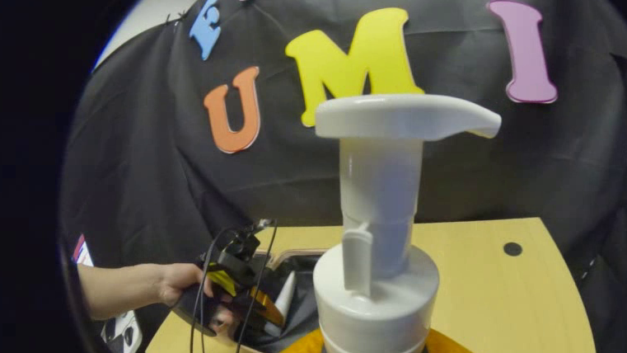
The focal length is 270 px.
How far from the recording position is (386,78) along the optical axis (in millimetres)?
662

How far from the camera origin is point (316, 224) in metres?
0.963

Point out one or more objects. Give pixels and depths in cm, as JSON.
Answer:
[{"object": "yellow suitcase shell", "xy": [503, 302], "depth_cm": 38.7}, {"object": "white pump bottle", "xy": [376, 302], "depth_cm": 6.9}]

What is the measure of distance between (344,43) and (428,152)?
0.419 meters

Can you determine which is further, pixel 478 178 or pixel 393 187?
pixel 478 178

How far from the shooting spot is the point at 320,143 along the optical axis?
0.837 metres

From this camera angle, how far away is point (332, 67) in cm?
71.7

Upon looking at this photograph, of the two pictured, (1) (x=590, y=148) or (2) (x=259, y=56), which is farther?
(2) (x=259, y=56)

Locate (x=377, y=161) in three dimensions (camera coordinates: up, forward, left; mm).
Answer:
(5, 67, -16)

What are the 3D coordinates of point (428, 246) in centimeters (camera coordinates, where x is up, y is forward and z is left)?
(-19.9, 63.8, -29.8)

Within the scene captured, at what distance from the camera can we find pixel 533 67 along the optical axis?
0.474 metres

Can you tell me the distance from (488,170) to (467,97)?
0.236 metres

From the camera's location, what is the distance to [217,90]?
91.4 cm

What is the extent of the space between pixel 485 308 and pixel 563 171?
0.515 m

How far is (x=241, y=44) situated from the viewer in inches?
31.33

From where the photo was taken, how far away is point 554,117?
496 millimetres

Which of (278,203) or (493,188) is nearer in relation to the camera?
(493,188)

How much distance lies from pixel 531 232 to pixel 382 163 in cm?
76.2
